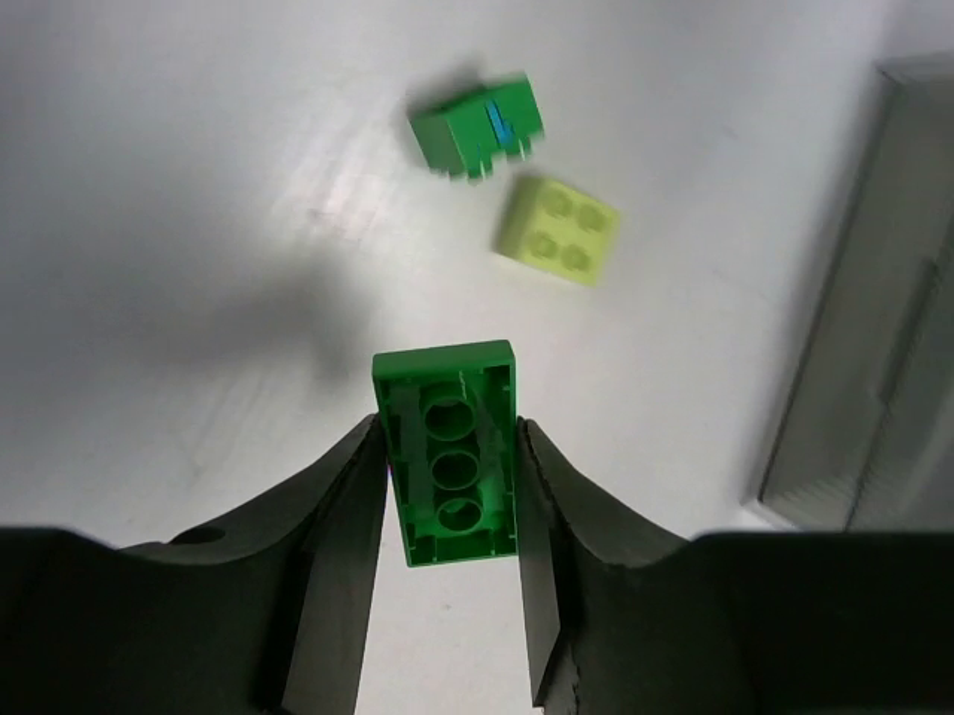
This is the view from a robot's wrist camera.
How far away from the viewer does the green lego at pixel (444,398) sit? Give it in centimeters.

It's roughly 13.1 centimeters from the lens.

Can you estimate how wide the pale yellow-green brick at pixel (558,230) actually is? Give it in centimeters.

I'd estimate 4.4 centimeters.

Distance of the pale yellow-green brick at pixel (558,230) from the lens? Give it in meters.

Roughly 0.222 meters.

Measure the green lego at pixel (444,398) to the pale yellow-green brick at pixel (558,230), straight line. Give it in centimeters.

approx 11.6 centimeters

